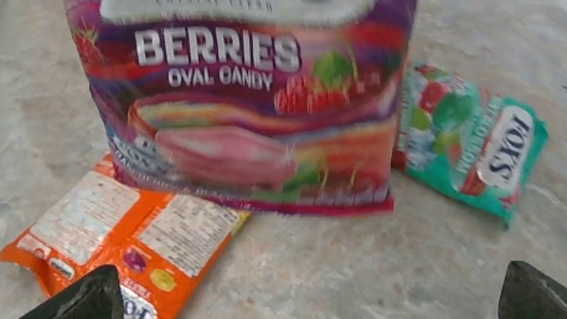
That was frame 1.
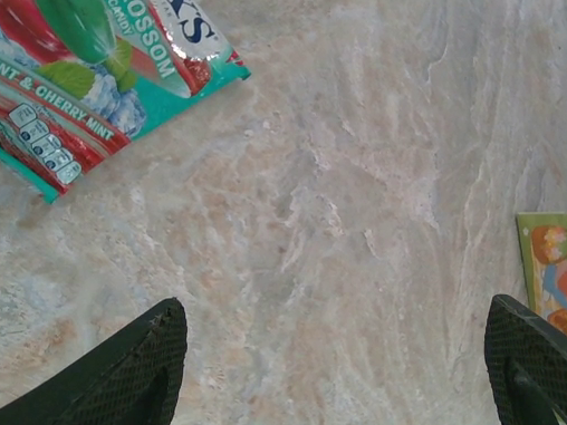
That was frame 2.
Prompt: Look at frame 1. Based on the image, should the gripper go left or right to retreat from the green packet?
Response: left

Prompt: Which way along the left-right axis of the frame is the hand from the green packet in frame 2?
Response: right

